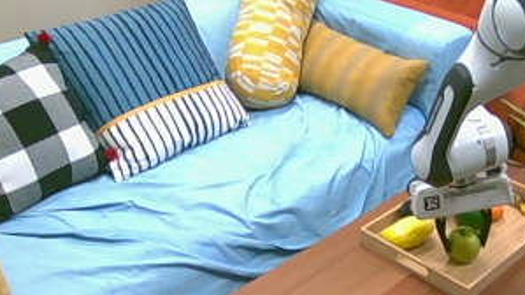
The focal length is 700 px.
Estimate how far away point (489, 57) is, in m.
1.03
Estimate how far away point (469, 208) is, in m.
1.38
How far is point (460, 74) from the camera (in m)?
1.06
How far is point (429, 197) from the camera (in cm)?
136.8
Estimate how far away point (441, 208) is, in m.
1.38
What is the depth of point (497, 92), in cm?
106.1
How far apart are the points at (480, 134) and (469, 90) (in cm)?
15.5
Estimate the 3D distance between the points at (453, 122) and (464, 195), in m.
0.29
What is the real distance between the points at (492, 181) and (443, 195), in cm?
9.8
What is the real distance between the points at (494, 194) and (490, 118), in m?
0.20
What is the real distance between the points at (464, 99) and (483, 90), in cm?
3.2
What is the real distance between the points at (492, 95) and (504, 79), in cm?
3.4
